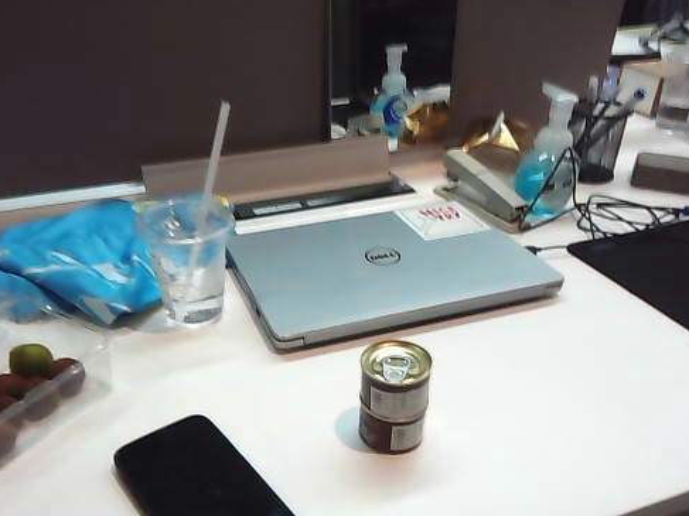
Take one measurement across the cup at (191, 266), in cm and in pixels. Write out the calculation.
Real size ≈ 12.8 cm
Endpoints: (180, 197), (201, 324)
Apparent size = √((201 - 180)² + (324 - 197)²) = 129 px
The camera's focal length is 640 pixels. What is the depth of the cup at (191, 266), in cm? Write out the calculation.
Distance from the camera = focal length · real size / apparent size = 640 · 12.8 / 129 = 63.5 cm
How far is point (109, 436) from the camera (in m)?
0.525
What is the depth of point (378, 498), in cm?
47.2
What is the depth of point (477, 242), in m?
0.757
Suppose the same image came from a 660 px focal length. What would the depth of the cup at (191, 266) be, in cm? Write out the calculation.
Distance from the camera = focal length · real size / apparent size = 660 · 12.8 / 129 = 65.5 cm
